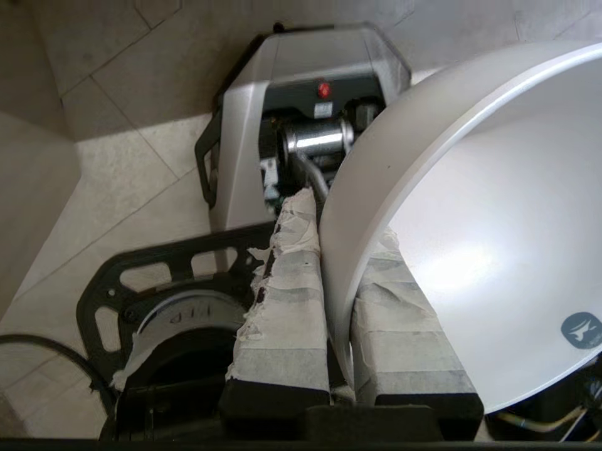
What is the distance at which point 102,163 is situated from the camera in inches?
41.51

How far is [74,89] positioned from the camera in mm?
973

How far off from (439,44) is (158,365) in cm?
122.4

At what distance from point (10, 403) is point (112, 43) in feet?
3.617

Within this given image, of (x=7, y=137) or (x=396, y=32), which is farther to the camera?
(x=396, y=32)

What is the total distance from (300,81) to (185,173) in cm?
43.6

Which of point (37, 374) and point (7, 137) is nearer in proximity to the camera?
point (7, 137)

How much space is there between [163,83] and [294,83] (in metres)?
0.369

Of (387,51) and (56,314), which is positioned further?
(56,314)

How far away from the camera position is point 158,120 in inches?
41.55

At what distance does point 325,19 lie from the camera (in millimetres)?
1076

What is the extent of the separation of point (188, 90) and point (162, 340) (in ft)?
3.092

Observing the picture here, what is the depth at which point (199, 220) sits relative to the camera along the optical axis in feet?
3.881

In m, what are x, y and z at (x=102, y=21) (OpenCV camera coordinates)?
(-0.459, -0.472, 0.937)

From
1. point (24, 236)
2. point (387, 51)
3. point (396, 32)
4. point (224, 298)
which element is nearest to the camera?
point (224, 298)

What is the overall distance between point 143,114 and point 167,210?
0.267 metres

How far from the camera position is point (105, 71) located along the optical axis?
97.7 cm

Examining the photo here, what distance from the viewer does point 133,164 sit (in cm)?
107.8

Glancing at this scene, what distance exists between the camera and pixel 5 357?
3.793ft

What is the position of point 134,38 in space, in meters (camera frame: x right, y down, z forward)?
(-0.398, -0.448, 0.971)

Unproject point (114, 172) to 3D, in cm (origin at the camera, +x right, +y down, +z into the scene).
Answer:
(-49.3, -14.0, 107.2)

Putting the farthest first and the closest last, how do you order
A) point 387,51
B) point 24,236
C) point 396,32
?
point 396,32 > point 387,51 > point 24,236

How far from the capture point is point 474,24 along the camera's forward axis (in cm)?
118.6
